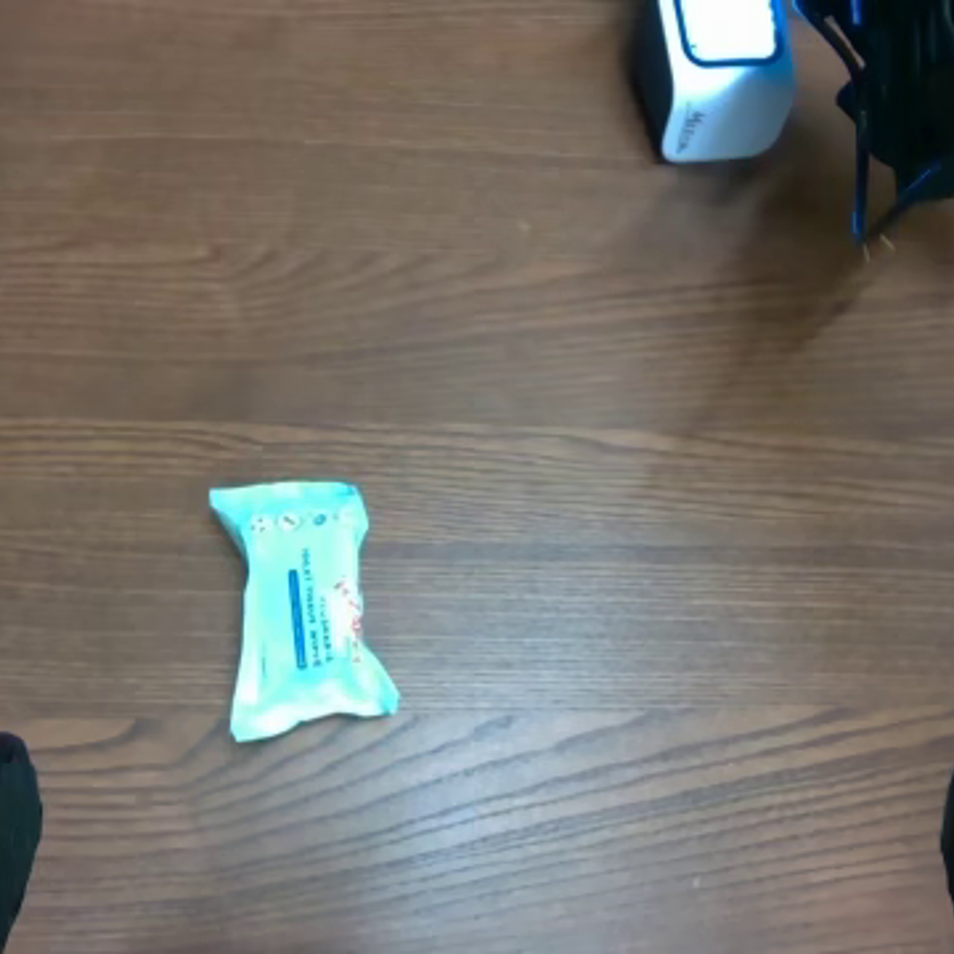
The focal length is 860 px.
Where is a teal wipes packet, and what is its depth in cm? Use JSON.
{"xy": [311, 674], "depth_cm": 39.8}
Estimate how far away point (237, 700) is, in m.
0.394
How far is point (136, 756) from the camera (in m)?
0.407
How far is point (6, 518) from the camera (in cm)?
44.4
